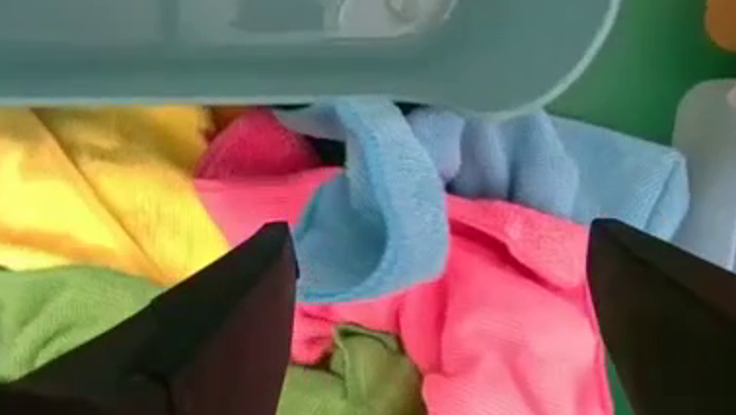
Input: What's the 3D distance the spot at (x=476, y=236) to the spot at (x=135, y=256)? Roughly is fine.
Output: Somewhere around 14 centimetres.
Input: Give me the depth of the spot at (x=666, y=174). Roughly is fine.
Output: Estimated at 31 centimetres.
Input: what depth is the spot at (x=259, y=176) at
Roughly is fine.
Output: About 27 centimetres.
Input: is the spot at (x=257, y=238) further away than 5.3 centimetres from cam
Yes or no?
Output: yes
